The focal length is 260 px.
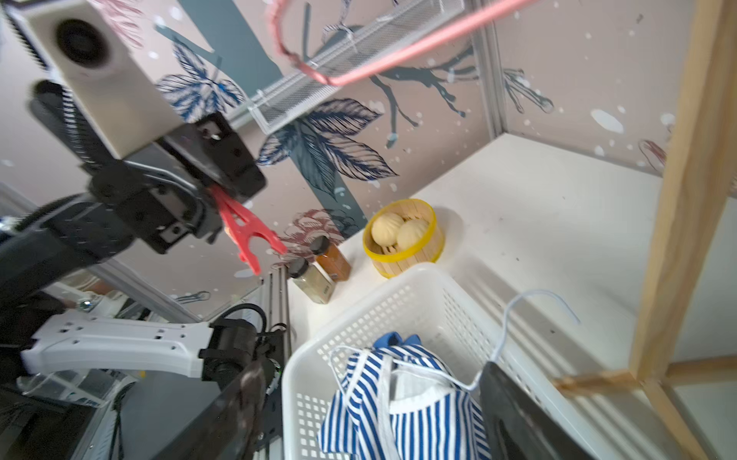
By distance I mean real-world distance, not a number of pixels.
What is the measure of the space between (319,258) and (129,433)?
55.8cm

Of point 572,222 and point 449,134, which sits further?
point 449,134

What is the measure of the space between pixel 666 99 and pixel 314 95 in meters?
0.594

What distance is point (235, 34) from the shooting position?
50.5cm

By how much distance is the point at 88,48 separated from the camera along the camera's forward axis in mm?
146

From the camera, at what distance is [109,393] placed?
697 millimetres

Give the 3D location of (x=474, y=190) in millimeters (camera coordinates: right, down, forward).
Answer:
(247, -80, 608)

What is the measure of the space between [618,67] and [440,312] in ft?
1.637

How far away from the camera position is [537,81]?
58.7 centimetres

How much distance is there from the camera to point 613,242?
38.8 centimetres

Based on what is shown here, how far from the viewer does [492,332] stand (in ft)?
0.917

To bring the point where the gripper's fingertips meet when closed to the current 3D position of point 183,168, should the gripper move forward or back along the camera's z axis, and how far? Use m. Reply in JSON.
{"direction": "forward", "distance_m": 0.066}

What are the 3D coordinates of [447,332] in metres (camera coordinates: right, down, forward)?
(0.120, 0.152, 0.399)

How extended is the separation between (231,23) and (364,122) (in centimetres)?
32.1

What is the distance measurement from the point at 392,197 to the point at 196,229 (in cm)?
61.9

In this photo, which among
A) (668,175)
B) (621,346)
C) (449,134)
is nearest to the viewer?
(668,175)

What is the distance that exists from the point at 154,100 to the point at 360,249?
1.674 feet

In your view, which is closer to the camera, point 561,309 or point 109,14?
point 561,309

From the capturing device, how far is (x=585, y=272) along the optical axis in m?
0.377

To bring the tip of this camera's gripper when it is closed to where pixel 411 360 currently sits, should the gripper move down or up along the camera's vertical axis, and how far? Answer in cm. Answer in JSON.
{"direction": "down", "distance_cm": 9.6}

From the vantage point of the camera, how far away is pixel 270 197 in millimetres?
669

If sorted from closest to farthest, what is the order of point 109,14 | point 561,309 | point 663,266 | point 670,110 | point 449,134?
point 663,266
point 561,309
point 670,110
point 109,14
point 449,134

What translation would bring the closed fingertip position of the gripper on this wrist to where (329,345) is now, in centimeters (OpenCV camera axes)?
(-6.0, 11.2, 28.6)

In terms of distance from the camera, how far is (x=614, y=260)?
0.371 metres

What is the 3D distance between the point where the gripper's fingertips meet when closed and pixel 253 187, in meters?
0.180

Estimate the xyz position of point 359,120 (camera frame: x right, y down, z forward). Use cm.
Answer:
(-2.5, -25.0, 64.7)
